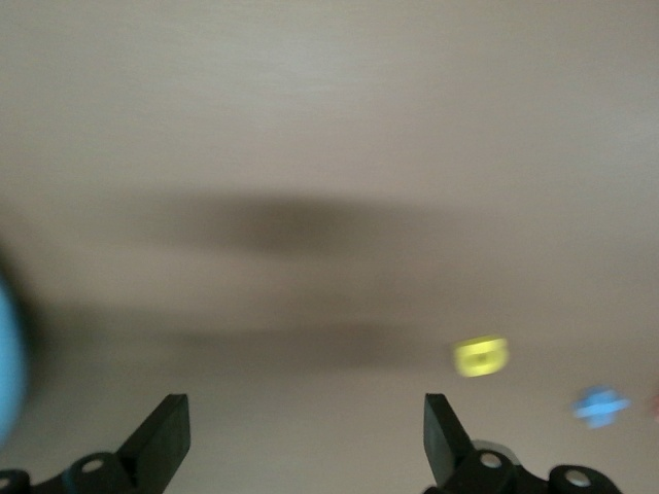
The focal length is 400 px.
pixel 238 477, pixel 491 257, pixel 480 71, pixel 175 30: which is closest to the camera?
pixel 175 30

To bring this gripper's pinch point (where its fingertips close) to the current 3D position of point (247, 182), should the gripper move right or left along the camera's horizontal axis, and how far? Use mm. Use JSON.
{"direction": "left", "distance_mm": 37}

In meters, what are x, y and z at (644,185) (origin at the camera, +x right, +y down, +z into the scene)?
(0.194, -0.041, 0.246)

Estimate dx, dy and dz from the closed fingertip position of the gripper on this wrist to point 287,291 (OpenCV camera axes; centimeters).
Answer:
(-1.7, -3.8, 7.6)

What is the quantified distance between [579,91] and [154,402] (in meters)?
0.32

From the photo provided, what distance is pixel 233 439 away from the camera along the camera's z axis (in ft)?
0.86

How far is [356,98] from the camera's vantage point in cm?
21.5

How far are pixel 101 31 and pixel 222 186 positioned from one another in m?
0.09

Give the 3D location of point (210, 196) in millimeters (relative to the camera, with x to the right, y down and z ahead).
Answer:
(-68, -31, 221)

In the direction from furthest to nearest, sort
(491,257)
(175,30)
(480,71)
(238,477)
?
(238,477) > (491,257) > (480,71) > (175,30)

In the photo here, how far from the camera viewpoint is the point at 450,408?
136mm

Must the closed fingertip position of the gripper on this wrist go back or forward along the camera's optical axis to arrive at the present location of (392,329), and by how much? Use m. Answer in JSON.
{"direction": "forward", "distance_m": 0.090}

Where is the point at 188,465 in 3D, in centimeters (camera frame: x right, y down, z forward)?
(-9.6, 14.4, 26.5)

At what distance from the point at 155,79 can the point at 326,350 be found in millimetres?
181

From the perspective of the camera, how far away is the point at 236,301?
238 millimetres

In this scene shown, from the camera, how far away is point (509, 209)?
0.791 ft

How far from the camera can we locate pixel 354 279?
24.3 centimetres

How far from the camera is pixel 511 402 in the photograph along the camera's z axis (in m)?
0.28

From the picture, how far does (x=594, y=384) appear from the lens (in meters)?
0.28

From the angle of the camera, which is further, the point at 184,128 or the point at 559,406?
the point at 559,406

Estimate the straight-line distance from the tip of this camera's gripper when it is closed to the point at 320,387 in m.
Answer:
0.10

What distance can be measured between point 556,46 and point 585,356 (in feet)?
0.66

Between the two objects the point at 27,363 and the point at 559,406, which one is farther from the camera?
the point at 559,406

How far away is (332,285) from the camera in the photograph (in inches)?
9.54

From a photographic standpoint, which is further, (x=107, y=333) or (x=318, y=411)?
(x=318, y=411)

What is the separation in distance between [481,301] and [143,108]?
0.23 meters

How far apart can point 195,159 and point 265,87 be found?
5.3 centimetres
